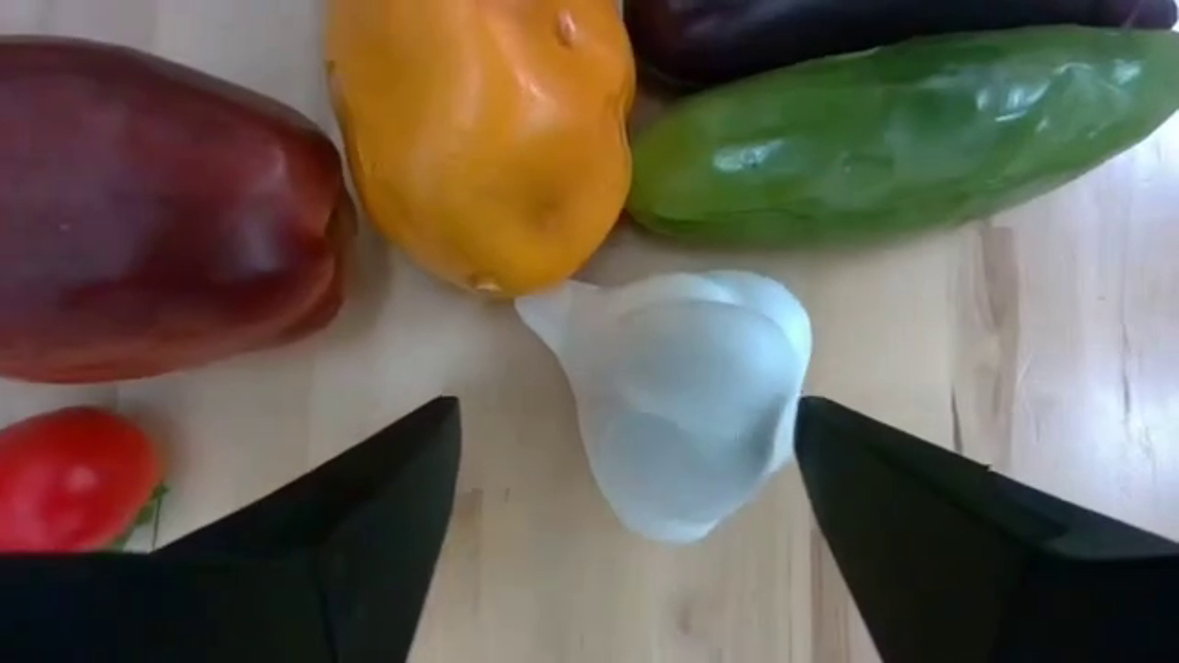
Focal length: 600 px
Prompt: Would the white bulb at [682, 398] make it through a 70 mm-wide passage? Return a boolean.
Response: True

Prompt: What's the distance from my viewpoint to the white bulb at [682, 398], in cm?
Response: Approximately 10.8 cm.

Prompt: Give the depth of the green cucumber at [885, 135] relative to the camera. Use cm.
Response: Approximately 13.8 cm.

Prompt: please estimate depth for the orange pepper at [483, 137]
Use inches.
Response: Approximately 4.1 in.

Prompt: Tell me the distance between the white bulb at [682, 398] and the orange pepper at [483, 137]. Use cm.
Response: Approximately 5.8 cm.

